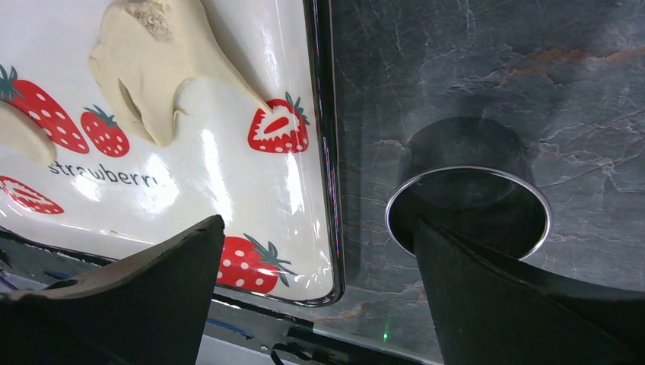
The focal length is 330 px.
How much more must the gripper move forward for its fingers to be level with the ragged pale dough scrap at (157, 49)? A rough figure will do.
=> approximately 5 cm
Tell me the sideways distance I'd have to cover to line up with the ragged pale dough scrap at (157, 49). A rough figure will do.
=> left by 7 cm
